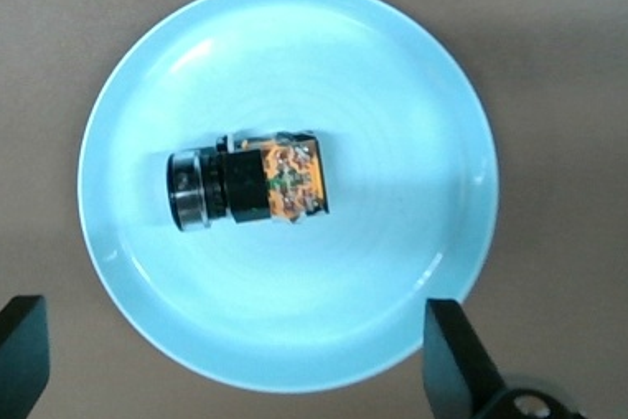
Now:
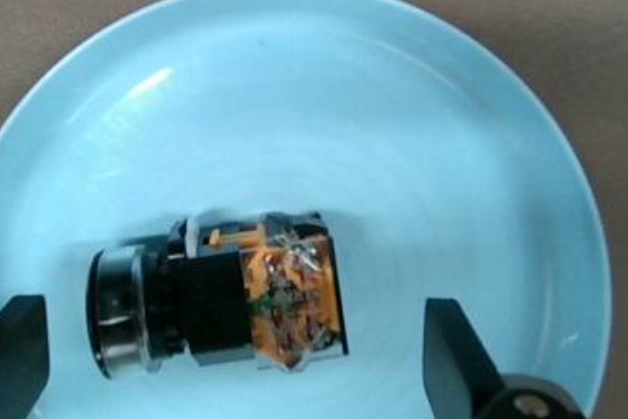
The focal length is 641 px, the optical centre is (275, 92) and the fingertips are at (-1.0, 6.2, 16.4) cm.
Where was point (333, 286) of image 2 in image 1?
[319, 171]
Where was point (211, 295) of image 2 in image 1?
[243, 176]
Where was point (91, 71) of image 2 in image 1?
[162, 42]
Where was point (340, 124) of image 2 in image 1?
[325, 74]
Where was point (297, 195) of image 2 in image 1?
[297, 120]
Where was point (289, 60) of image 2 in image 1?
[292, 31]
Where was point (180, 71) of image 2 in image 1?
[220, 40]
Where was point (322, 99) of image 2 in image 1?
[314, 57]
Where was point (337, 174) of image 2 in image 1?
[324, 106]
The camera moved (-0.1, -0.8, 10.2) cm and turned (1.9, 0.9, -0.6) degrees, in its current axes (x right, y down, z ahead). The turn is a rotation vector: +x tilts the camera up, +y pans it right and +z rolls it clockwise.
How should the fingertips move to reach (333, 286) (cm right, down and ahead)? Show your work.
Match in image 1: (319, 171)
Lens distortion: small
Without the rotation = (319, 171) rotated by (-1.9, -0.9, 0.6) degrees = (308, 193)
Parallax in y = 193 − 286 = -93 px
Pixels from centre = 193 − 92 = 101 px
Depth = (focal length × move down − pixels from centre × move ahead) ÷ parallax = (641 × (-0.8) − 101 × 10.2) ÷ (-93) = (-512.8 − 1030.2) ÷ (-93) = -1543 ÷ (-93) = 16.6 cm
Right of the camera = (x − centre x) × depth ÷ focal length = (333 − 275) × 16.6 ÷ 641 = 1.5 cm
Down from the camera = (y − centre y) × depth ÷ focal length = (286 − 92) × 16.6 ÷ 641 = 5.0 cm
Offset = (right, down, depth) − fingertips = (1.5, 5.0, 16.6) − (-1.0, 6.2, 16.4) = (2.5, -1.2, 0.2) cm
Would the fingertips close on that exact spot? maybe
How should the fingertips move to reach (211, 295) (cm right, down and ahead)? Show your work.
Match in image 1: (243, 176)
Lens distortion: small
Without the rotation = (243, 176) rotated by (-1.9, -0.9, 0.6) degrees = (232, 197)
Parallax in y = 197 − 295 = -98 px
Pixels from centre = 197 − 92 = 105 px
Depth = (focal length × move down − pixels from centre × move ahead) ÷ parallax = (641 × (-0.8) − 105 × 10.2) ÷ (-98) = (-512.8 − 1071) ÷ (-98) = -1583.8 ÷ (-98) = 16.2 cm
Right of the camera = (x − centre x) × depth ÷ focal length = (211 − 275) × 16.2 ÷ 641 = -1.6 cm
Down from the camera = (y − centre y) × depth ÷ focal length = (295 − 92) × 16.2 ÷ 641 = 5.1 cm
Offset = (right, down, depth) − fingertips = (-1.6, 5.1, 16.2) − (-1.0, 6.2, 16.4) = (-0.6, -1.1, -0.2) cm
Would the fingertips close on that exact spot? maybe
